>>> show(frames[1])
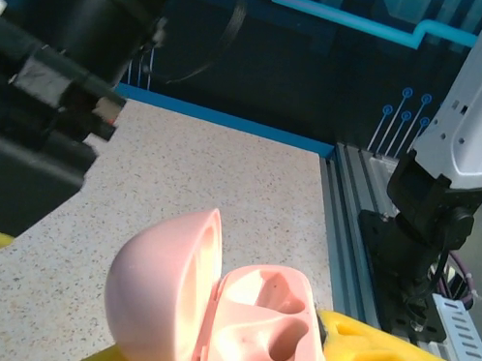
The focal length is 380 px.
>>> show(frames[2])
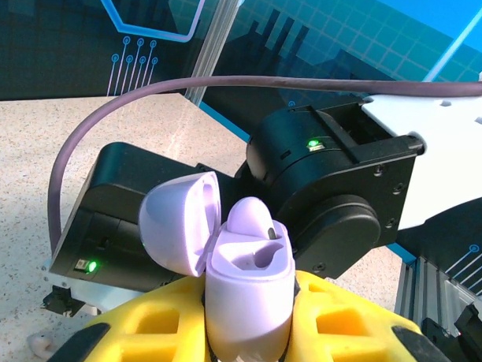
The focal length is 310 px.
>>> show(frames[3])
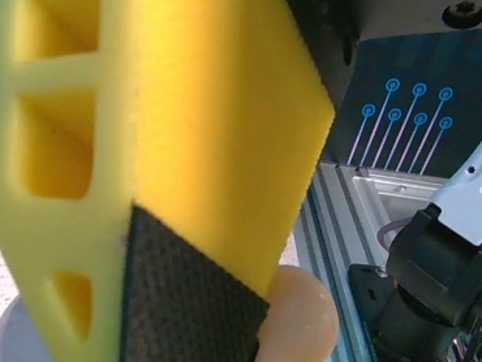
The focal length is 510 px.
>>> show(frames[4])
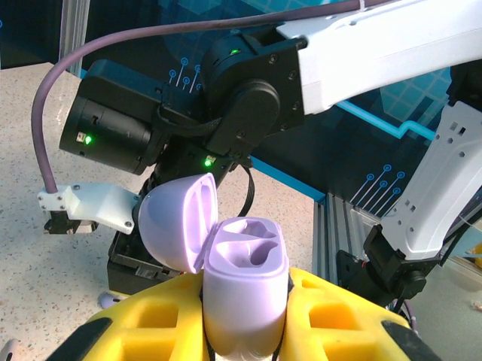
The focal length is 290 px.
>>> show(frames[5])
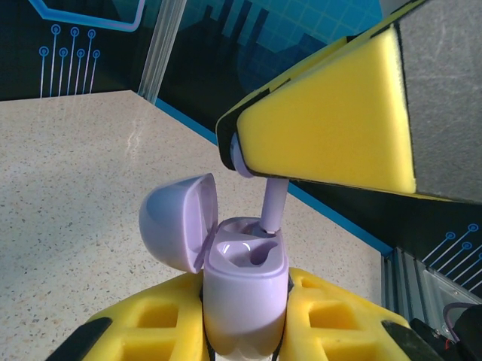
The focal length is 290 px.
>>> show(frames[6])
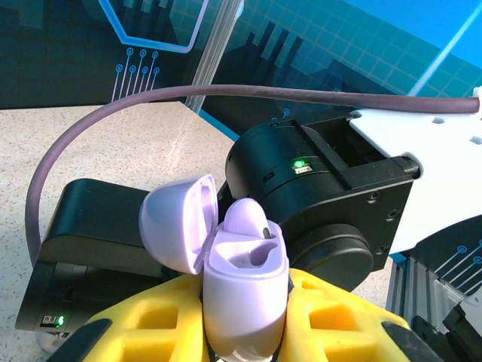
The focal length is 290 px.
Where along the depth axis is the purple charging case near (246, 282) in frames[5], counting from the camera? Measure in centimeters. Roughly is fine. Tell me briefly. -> About 6 centimeters from the camera.
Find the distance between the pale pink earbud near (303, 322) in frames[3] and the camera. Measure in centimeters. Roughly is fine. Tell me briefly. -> Looks like 7 centimeters.
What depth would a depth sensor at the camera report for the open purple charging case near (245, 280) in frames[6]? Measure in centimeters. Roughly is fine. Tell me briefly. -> Somewhere near 6 centimeters.
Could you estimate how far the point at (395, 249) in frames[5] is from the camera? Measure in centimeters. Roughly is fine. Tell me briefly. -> I'd say 66 centimeters.
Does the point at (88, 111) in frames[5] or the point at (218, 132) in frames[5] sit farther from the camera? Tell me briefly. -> Looks like the point at (88, 111) in frames[5].
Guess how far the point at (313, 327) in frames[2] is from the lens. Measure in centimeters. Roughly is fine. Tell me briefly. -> The point at (313, 327) in frames[2] sits about 6 centimeters away.
